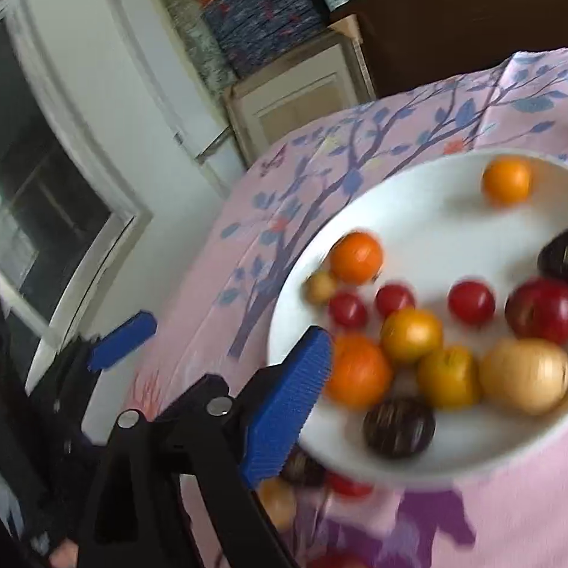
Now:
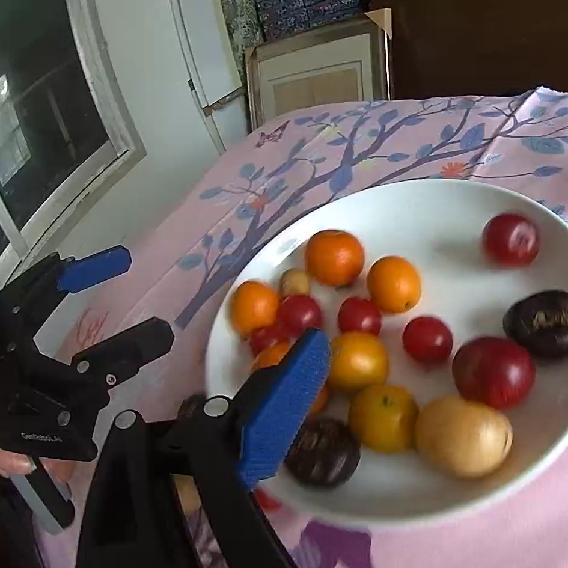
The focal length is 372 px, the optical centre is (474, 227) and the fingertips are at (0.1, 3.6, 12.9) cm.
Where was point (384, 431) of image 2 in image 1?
[453, 390]
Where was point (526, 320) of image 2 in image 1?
[557, 258]
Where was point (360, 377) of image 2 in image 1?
[417, 349]
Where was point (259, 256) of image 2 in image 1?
[293, 272]
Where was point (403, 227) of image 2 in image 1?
[421, 209]
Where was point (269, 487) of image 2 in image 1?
[357, 471]
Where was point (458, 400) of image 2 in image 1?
[513, 346]
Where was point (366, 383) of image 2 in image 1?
[424, 353]
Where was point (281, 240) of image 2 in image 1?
[310, 253]
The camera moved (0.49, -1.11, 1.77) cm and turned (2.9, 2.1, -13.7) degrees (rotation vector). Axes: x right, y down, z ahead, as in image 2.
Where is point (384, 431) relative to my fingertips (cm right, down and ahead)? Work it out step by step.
In image 1: (453, 390)
Lens distortion: too large to triangulate
Depth ~ 14.6 cm
Right of the camera ~ -4.0 cm
Down from the camera ~ 9.2 cm
From the fingertips = (right, down, depth) - fingertips = (-4.0, 9.2, 14.6) - (0.1, 3.6, 12.9) = (-4.1, 5.6, 1.7) cm
Between the fingers? no
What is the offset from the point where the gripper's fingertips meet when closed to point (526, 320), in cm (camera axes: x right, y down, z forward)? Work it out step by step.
In image 1: (557, 258)
Lens distortion: small
With the camera's turn undone = (557, 258) rotated by (-2.9, -2.1, 13.7) degrees = (532, 294)
Parallax in y = 294 - 320 = -26 px
Pixels from centre = 294 - 227 = 67 px
Depth = (focal length * move down - pixels from centre * move ahead) / parallax = (372 * (-1.11) - 67 * 1.77) / (-26) = (-412.92 - 118.59) / (-26) = -531.51 / (-26) = 20.4 cm
Right of the camera ~ 2.9 cm
Down from the camera ~ 5.3 cm
From the fingertips = (right, down, depth) - fingertips = (2.9, 5.3, 20.4) - (0.1, 3.6, 12.9) = (2.8, 1.7, 7.5) cm
Between the fingers? no
